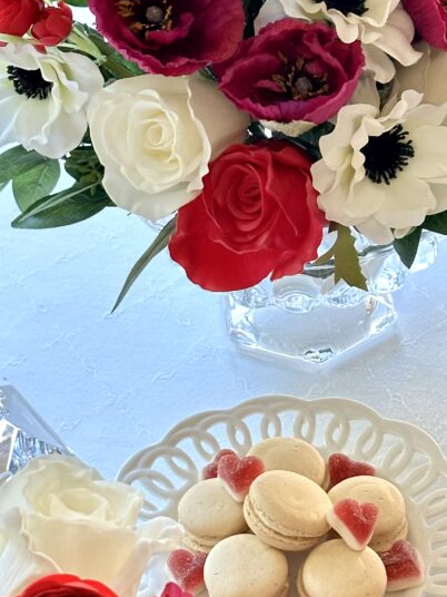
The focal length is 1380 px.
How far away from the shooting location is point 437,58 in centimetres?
84

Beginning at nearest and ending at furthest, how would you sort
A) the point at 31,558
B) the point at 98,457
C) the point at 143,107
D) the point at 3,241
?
the point at 31,558 < the point at 143,107 < the point at 98,457 < the point at 3,241

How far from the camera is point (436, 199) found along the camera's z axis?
0.83 metres

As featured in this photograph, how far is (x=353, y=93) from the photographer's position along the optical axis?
2.64 feet

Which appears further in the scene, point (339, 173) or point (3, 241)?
point (3, 241)

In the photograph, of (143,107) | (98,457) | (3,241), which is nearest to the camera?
(143,107)

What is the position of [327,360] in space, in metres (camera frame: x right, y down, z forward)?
(0.08, 0.05, 1.09)

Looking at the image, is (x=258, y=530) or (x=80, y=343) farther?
(x=80, y=343)

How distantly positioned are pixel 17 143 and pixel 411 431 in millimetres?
345

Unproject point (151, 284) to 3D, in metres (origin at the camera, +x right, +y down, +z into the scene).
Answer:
(-0.06, -0.01, 1.18)

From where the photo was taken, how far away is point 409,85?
84 centimetres

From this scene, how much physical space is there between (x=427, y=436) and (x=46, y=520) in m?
0.45

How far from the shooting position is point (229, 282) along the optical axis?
833 mm

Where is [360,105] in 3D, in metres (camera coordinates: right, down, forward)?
(0.08, -0.11, 0.79)

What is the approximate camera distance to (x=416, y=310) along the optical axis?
1.13m

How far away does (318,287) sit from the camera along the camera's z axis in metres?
1.07

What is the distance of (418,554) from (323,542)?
65mm

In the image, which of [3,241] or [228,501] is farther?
[3,241]

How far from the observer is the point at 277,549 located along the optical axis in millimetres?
905

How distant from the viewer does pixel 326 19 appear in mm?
785

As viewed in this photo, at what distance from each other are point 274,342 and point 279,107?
0.34 m

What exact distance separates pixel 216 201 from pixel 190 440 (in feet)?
0.85

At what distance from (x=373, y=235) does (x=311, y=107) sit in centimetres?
10
